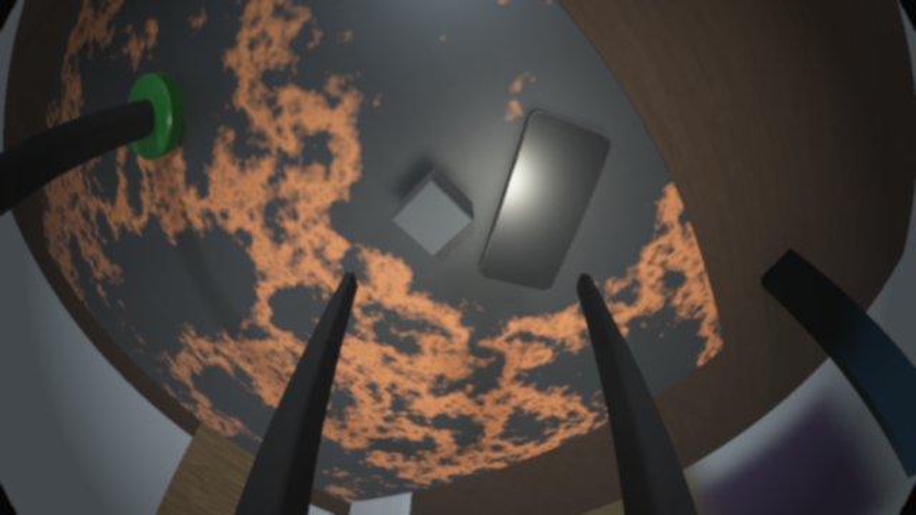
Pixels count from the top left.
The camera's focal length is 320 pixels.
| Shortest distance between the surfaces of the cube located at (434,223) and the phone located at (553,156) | 0.020 meters |
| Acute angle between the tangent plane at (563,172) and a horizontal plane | 0 degrees |
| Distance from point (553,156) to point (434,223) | 0.101 meters |
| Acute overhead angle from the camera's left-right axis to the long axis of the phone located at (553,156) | 75 degrees |
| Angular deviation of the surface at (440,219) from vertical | 90 degrees |
